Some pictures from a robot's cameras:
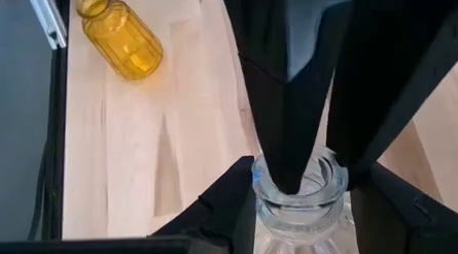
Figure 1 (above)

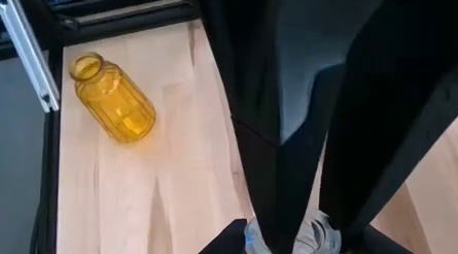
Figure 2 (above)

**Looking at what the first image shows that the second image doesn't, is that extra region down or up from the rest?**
down

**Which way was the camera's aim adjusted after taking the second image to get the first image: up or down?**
down

